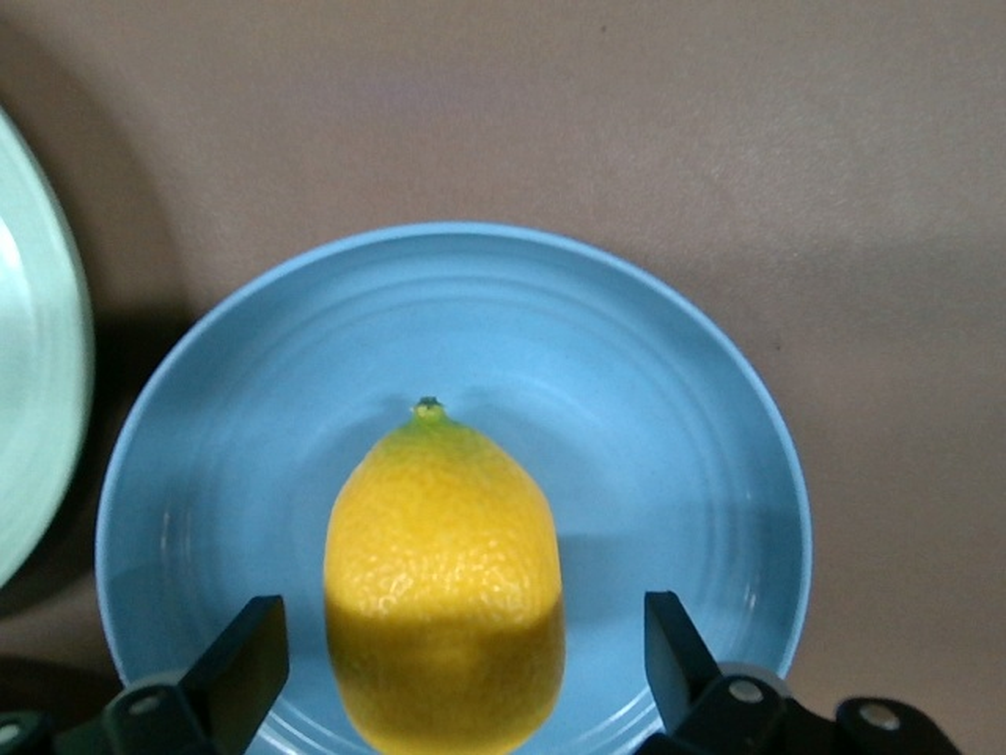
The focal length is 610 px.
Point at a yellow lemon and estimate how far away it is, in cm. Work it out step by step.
Location: (444, 598)
Endpoints: (324, 576), (560, 576)
Span in pixels = 560 - 324 = 236 px
True span: about 5.5 cm
Depth = focal length * true span / span in pixels = 610 * 5.5 / 236 = 14.2 cm
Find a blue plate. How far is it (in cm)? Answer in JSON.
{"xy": [660, 409], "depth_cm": 17.0}
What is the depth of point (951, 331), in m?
0.181
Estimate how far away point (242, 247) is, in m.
0.167
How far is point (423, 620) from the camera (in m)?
0.129
